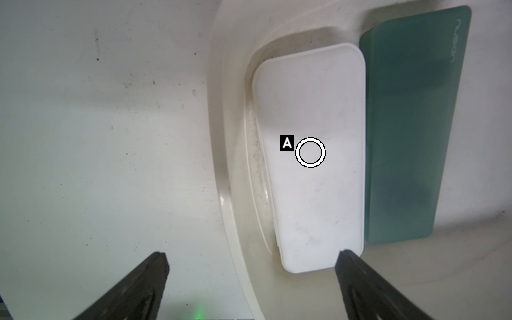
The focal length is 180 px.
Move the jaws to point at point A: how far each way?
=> Right by 4.9 centimetres, up by 2.1 centimetres.
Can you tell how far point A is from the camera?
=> ~15.7 centimetres.
